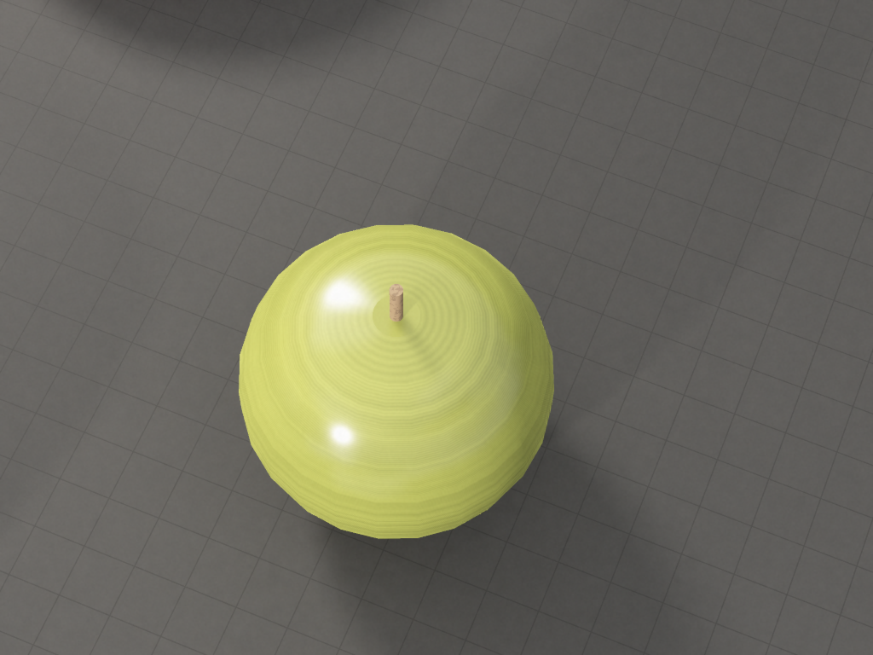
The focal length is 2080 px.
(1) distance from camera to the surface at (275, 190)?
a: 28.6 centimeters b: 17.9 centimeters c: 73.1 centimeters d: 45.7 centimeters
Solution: d
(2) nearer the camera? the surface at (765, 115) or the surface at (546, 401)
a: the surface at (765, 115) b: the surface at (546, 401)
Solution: b
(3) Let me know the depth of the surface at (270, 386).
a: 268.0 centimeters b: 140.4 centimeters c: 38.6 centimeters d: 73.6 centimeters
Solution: c
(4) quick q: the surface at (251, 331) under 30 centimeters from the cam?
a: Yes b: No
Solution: b
